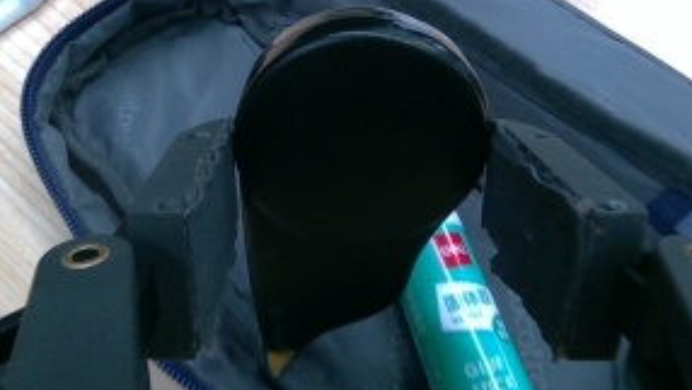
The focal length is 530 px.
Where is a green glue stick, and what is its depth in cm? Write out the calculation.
Position in the image: (465, 335)
Edge pixels: (417, 349), (500, 315)
Size in pixels = sqrt((500 - 417)^2 + (349 - 315)^2) = 90 px
Physical size: about 2.4 cm
Distance = focal length * physical size / size in pixels = 530 * 2.4 / 90 = 14.1 cm
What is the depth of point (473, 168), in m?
0.095
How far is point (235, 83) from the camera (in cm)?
20.7
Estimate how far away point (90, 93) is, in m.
0.183
